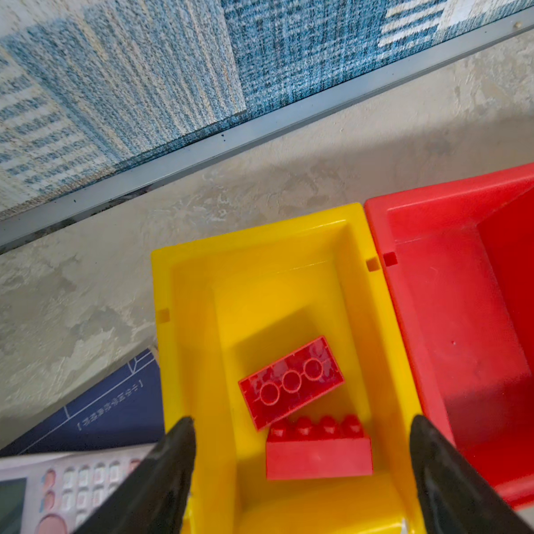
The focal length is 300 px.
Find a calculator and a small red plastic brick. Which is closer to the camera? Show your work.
Calculator: at (34, 494), depth ≈ 18.0 cm
Small red plastic brick: at (305, 375), depth ≈ 20.4 cm
Compare the depths: 18.0 < 20.4
Closer: calculator
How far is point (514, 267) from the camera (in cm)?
21.3
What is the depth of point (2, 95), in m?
0.191
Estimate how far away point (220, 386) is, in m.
0.201
